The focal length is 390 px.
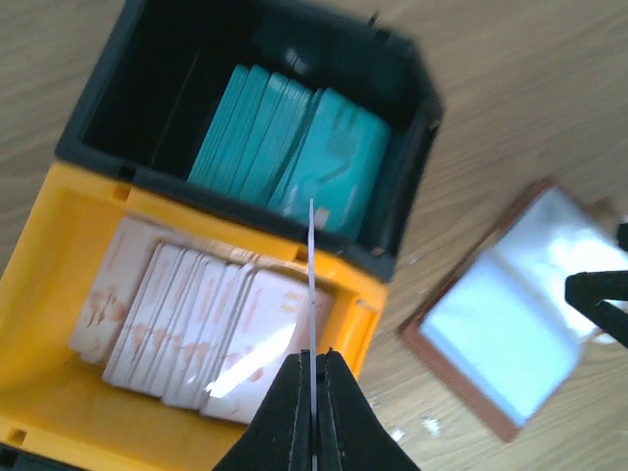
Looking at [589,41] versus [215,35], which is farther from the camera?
[589,41]

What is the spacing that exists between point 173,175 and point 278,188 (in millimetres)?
68

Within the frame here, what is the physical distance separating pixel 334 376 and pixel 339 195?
17.3 centimetres

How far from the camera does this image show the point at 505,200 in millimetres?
274

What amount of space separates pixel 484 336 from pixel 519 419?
0.061m

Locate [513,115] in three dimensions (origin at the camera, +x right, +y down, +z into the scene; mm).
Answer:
(148, -92, 281)

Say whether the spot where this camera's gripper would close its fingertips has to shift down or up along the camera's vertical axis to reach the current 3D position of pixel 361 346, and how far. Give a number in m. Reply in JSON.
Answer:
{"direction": "down", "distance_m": 0.027}

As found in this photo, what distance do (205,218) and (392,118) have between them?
0.145 meters

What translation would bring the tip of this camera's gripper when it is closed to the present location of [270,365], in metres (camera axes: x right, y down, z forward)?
(-0.026, 0.041, 0.135)

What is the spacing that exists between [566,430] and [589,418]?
1.9 cm

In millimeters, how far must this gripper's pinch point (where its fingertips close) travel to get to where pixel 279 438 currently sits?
39

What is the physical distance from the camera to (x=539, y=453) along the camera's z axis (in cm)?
25.8

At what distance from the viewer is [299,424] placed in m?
0.064

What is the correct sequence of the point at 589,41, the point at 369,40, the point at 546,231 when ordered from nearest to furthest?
the point at 369,40, the point at 546,231, the point at 589,41

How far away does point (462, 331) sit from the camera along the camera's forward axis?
26.1 centimetres

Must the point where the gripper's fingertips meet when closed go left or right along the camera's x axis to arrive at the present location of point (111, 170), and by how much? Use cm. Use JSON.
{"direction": "left", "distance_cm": 9.2}

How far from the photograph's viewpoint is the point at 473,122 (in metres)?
0.278

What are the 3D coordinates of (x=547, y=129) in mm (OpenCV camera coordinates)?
(174, -82, 282)

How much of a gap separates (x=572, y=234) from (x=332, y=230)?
0.574 feet

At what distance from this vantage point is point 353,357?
0.217m

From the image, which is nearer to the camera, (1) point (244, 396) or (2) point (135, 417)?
(2) point (135, 417)

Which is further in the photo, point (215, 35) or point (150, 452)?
point (215, 35)

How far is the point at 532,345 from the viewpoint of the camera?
265 mm

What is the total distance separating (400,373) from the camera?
0.839 ft

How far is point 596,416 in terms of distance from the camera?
0.866 ft

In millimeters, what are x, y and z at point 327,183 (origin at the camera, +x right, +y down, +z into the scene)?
(9, -35, 239)

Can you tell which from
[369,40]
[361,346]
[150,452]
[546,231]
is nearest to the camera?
[150,452]
